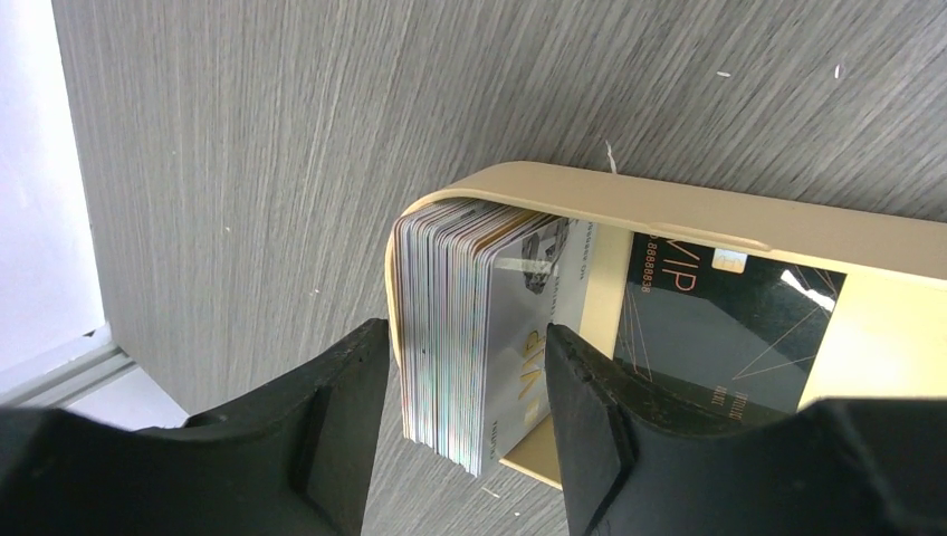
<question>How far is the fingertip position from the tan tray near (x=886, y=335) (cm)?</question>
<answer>Approx. 11.6 cm.</answer>
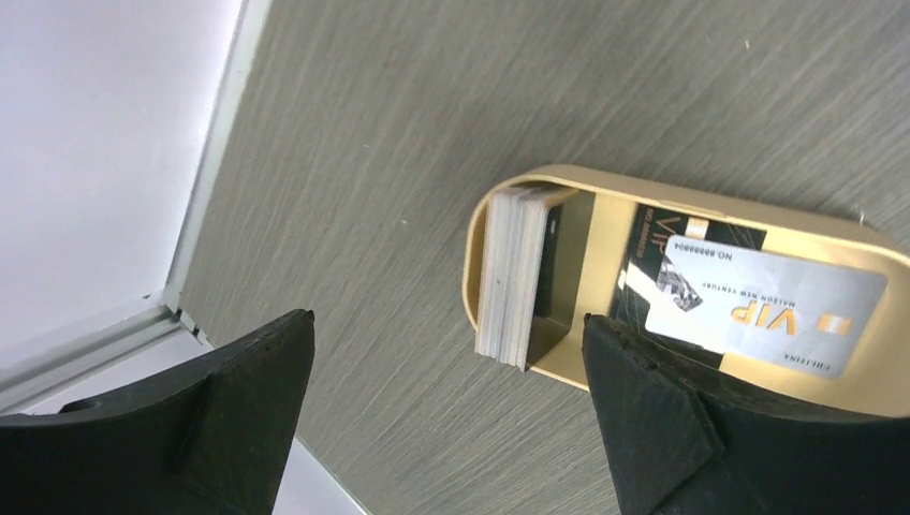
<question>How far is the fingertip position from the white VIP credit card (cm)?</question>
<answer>Approx. 16.4 cm.</answer>
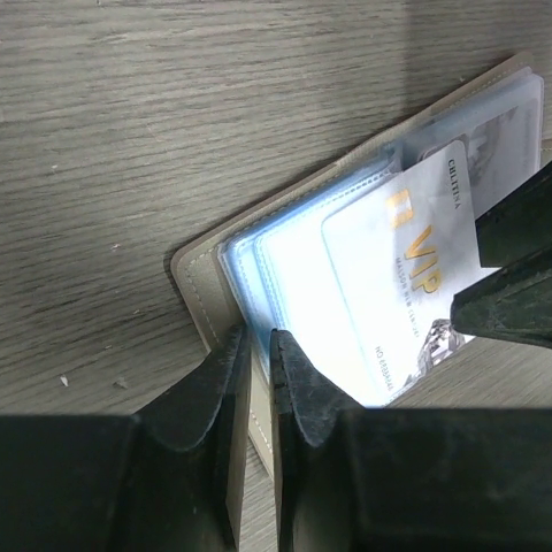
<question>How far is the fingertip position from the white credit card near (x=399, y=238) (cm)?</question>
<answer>Approx. 5.7 cm.</answer>
